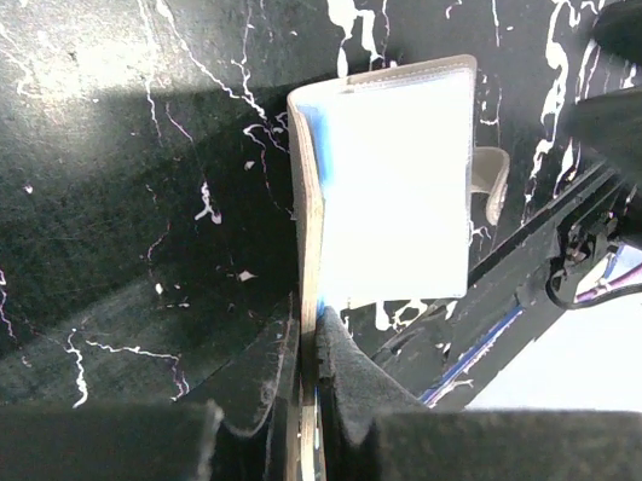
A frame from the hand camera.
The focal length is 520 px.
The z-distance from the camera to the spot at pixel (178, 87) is 14.8 centimeters.
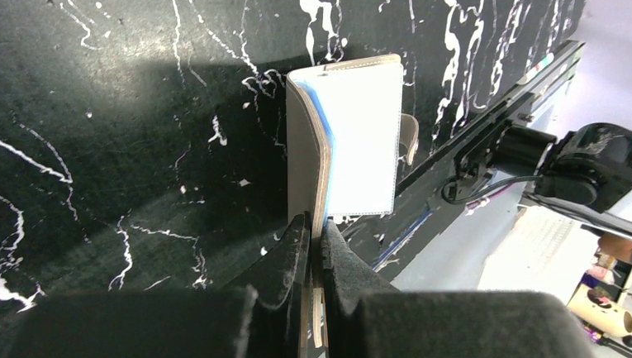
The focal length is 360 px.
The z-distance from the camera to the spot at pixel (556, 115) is 64.6 centimeters.
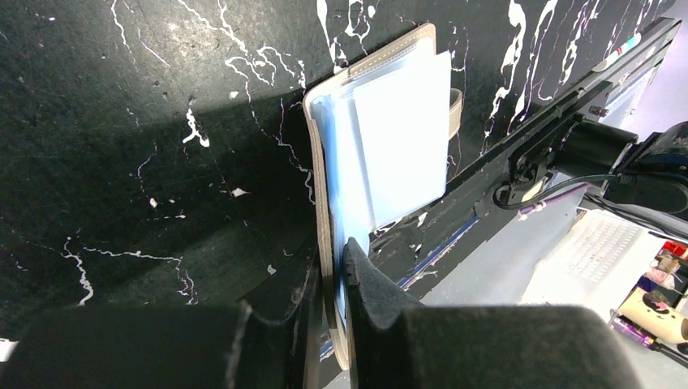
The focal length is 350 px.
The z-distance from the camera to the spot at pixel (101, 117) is 10.7 centimeters.
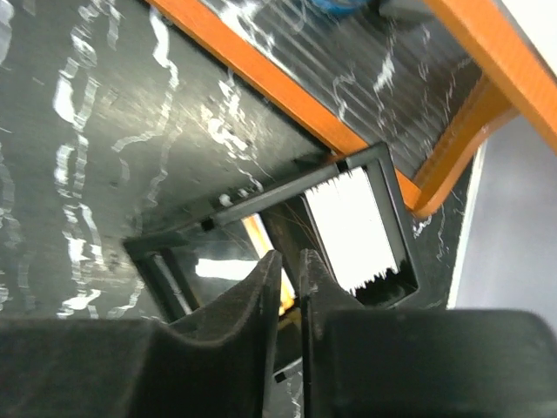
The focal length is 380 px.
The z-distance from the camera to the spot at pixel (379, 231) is 27.1 centimeters.
